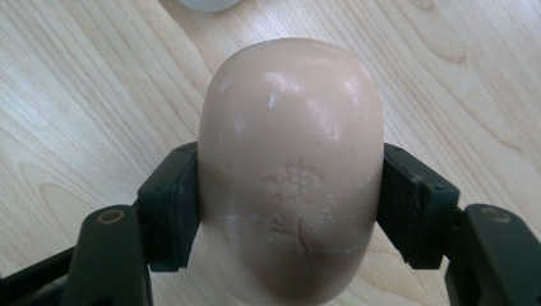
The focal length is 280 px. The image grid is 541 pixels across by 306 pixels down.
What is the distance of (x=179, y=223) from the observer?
0.070 metres

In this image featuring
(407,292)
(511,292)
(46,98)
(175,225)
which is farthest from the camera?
(407,292)

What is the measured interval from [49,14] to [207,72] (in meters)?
0.082

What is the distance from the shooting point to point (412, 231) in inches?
2.90

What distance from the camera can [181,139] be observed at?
148 millimetres

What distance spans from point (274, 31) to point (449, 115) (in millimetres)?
106

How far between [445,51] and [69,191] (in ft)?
0.715

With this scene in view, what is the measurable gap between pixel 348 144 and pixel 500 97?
0.136 m

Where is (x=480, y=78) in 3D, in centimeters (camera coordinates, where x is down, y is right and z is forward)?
(-4.1, 11.5, 15.1)

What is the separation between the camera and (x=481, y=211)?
6.7 cm

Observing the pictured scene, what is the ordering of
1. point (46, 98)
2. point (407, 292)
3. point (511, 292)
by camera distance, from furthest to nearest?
1. point (407, 292)
2. point (46, 98)
3. point (511, 292)

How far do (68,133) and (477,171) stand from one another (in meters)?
0.228

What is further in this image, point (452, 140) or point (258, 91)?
point (452, 140)

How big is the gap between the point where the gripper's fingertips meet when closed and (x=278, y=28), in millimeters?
77

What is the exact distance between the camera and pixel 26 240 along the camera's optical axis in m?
0.154

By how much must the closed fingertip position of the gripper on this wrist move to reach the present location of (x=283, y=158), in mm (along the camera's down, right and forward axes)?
(-5, -5, -39)

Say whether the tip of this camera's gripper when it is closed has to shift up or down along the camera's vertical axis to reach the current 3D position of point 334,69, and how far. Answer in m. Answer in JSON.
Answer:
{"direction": "up", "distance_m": 0.029}

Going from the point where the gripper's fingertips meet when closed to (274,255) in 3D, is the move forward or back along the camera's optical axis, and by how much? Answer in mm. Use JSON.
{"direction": "back", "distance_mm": 32}

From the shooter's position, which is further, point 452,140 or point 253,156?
point 452,140

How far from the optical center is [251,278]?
0.084 meters

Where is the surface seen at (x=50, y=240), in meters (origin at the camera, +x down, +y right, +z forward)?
(0.049, -0.123, 0.154)

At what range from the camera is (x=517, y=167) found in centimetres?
15.9

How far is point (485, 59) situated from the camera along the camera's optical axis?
0.150 m

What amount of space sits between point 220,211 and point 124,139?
3.71 inches

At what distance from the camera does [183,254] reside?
7.3cm

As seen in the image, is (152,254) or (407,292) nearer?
(152,254)

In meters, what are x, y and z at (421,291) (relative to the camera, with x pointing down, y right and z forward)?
(0.086, 0.093, 0.170)
